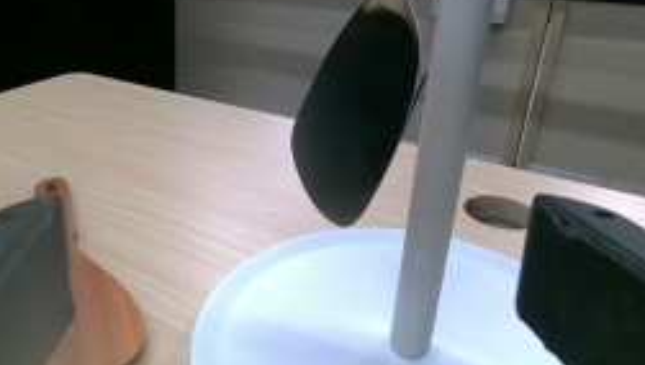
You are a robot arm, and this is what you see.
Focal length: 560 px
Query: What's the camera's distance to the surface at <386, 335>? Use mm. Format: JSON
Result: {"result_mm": 276}
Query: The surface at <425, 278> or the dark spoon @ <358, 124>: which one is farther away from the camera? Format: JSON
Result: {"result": "surface at <425, 278>"}
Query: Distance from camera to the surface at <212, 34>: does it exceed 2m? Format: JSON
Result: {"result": false}
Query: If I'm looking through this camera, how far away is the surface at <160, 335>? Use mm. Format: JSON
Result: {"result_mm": 275}
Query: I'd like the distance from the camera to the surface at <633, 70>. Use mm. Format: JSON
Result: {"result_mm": 1327}
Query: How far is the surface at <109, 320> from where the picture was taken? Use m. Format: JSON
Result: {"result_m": 0.272}
